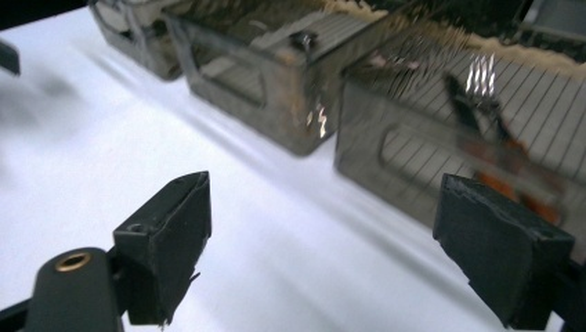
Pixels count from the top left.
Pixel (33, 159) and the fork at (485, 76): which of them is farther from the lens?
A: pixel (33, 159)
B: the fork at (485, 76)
B
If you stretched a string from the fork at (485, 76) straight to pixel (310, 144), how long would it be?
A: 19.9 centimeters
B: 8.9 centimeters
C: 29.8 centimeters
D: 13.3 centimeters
A
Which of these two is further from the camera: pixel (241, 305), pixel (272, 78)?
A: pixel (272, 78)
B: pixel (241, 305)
A
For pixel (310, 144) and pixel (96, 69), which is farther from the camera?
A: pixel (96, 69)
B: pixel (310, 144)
A
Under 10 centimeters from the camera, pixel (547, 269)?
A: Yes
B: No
A
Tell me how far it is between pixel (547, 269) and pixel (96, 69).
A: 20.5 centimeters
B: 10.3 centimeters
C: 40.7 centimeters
C
